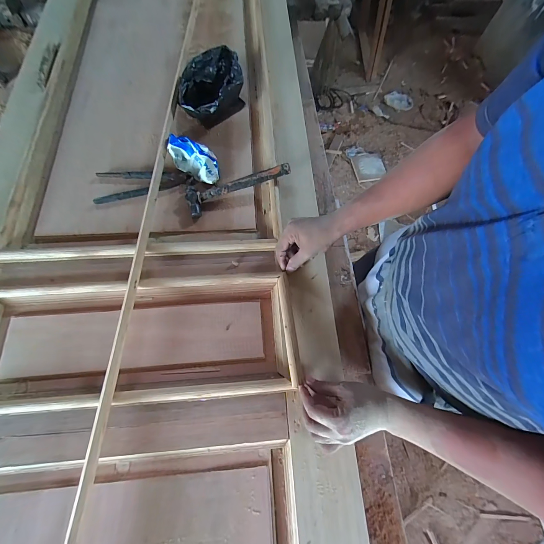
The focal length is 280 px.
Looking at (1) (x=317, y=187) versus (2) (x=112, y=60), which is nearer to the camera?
(1) (x=317, y=187)

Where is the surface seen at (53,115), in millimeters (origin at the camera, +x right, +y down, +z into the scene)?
(-567, -404, 713)

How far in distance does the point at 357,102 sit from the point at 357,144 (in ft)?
1.477

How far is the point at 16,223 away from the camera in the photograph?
1.891 ft

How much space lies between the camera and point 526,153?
0.221m

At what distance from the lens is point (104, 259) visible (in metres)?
0.567

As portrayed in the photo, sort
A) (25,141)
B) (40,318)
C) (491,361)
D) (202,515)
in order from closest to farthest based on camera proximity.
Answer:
(491,361) < (202,515) < (40,318) < (25,141)

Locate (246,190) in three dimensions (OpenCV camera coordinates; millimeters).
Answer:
(-60, -187, 637)

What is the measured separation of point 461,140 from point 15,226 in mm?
835

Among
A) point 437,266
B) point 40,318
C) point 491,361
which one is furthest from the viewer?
point 40,318

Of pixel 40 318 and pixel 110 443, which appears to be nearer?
pixel 110 443

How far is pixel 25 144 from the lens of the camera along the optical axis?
0.698 metres

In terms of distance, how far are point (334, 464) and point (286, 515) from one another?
0.353 feet

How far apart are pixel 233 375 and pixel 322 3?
4.305 ft

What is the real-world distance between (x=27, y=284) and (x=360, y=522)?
724 millimetres

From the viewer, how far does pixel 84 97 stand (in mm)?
753

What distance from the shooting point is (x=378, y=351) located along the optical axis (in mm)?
561

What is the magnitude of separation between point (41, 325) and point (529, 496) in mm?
773

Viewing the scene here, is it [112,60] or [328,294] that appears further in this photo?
[112,60]

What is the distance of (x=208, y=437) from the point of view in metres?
0.459

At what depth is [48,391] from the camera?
1.590 ft

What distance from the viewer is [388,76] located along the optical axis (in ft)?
7.558

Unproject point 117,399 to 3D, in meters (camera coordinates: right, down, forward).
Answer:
(-0.258, 0.213, 0.461)
